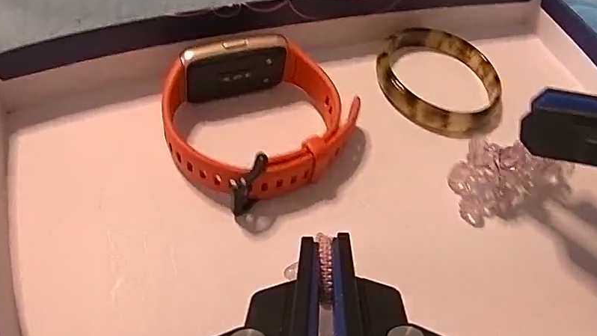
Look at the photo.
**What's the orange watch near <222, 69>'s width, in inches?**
About 2.6 inches, judging by the image.

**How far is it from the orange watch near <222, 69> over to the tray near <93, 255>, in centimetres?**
The distance is about 8.2 centimetres.

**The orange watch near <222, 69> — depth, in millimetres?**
The depth is 170 millimetres.

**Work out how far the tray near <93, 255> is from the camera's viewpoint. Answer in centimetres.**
Close to 13.2 centimetres.

